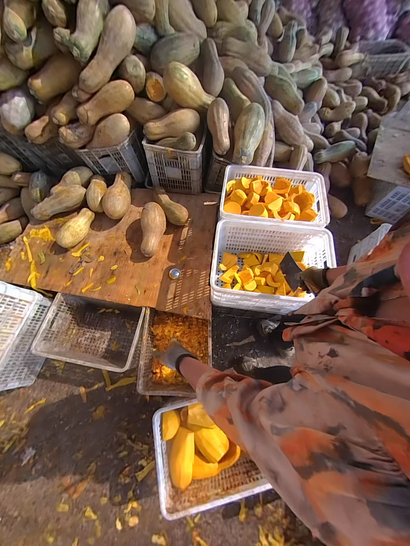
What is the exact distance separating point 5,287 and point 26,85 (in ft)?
3.385

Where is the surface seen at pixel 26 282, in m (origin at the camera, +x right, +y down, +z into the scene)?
(-1.002, 0.053, 1.103)

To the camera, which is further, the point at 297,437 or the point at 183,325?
the point at 183,325

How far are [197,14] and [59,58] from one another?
2.807ft

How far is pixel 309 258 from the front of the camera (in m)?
1.027

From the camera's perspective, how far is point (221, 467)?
0.894m

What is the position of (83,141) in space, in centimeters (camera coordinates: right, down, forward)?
(-69.0, -74.5, 111.4)

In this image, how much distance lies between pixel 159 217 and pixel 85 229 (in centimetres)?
46.5

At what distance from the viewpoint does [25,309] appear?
1.020m

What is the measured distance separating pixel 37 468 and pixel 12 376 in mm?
488

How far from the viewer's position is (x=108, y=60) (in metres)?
0.905

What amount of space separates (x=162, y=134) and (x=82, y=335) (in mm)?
1301

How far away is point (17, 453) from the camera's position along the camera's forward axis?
104.2cm

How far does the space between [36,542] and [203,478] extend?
0.831m

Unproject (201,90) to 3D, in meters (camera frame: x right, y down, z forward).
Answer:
(-0.019, -0.972, 1.042)

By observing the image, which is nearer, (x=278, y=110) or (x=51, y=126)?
(x=51, y=126)

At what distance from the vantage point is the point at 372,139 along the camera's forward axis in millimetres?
2009

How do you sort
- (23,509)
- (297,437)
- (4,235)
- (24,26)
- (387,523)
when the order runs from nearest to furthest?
1. (387,523)
2. (297,437)
3. (24,26)
4. (23,509)
5. (4,235)

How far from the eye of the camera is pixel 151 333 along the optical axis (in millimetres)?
1109

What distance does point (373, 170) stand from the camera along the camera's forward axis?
4.598ft

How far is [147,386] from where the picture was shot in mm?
992

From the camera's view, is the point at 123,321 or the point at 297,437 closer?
the point at 297,437

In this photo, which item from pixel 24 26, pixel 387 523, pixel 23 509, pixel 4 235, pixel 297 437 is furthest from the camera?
pixel 4 235
